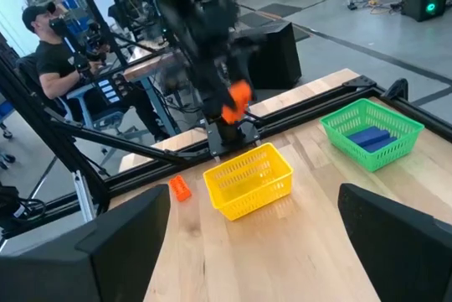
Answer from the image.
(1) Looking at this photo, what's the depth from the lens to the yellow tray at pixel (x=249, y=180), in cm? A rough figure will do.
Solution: Somewhere near 57 cm.
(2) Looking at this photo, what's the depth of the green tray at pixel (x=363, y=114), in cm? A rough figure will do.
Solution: Somewhere near 58 cm.
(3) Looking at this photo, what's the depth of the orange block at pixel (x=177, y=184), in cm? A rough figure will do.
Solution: Somewhere near 62 cm.
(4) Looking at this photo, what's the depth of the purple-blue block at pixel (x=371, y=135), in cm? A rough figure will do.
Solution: Somewhere near 53 cm.
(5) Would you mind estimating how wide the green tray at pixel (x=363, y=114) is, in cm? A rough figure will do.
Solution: About 16 cm across.
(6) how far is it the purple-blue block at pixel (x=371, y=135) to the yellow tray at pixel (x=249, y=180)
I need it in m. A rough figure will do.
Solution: Around 0.25 m.
